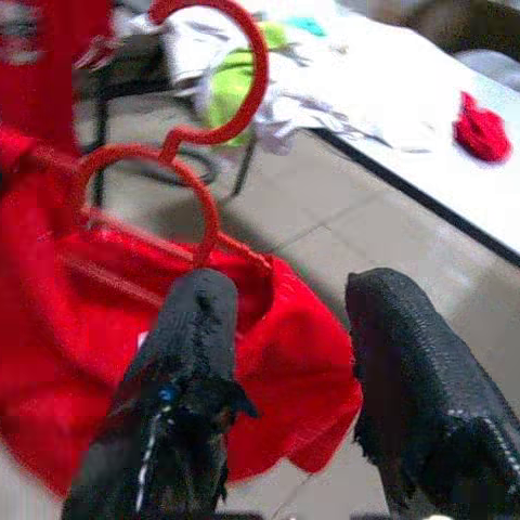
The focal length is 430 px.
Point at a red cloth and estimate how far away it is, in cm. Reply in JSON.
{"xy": [480, 129], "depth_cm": 65.1}
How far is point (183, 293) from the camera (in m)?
0.082
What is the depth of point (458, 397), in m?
0.059
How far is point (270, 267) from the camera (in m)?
0.227
